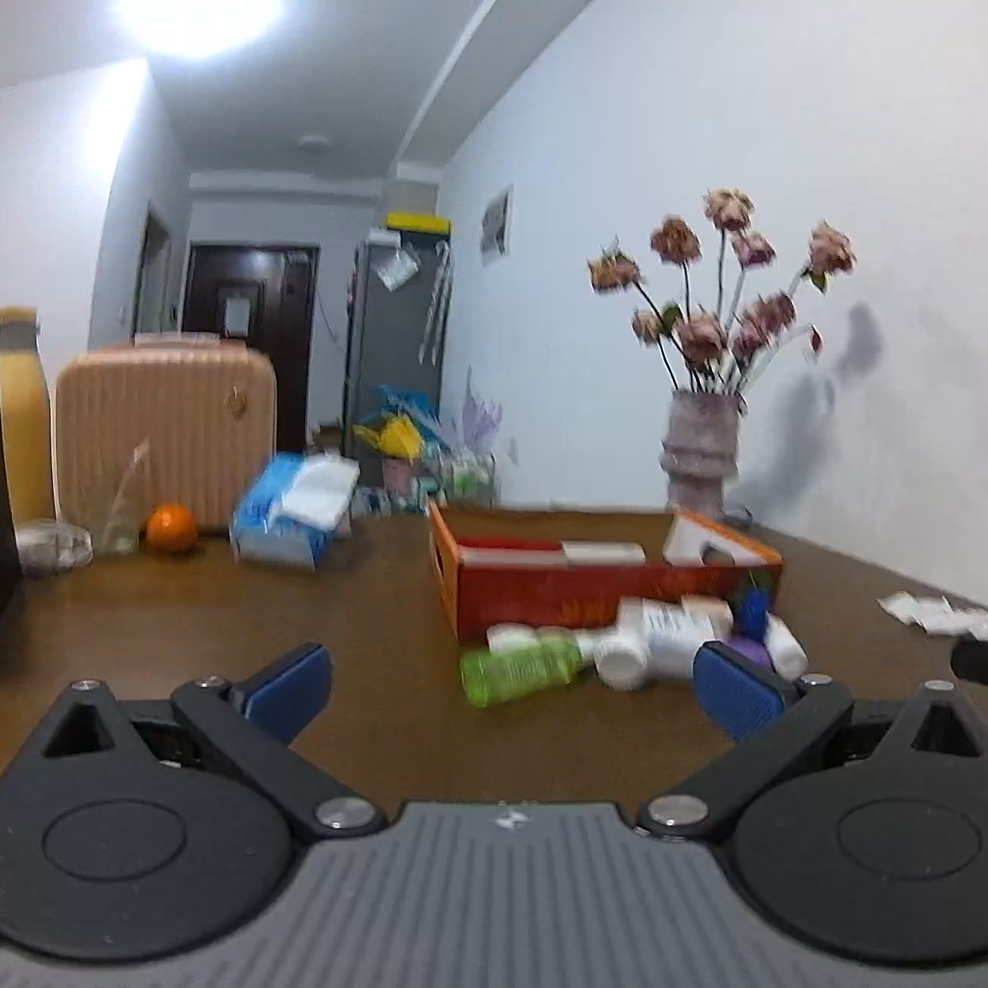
<question>How wide is the white cap @ [620, 657], so I know how far to open the claw? In millimeters, please.</question>
<answer>approximately 39 mm</answer>
<question>how far is it the white cap @ [620, 657] to the cardboard box @ [485, 588]
In millimeters, please.</question>
<answer>approximately 119 mm</answer>
<question>Which of these two is further from the camera: the cardboard box @ [485, 588], the green bottle?</question>
<answer>the cardboard box</answer>
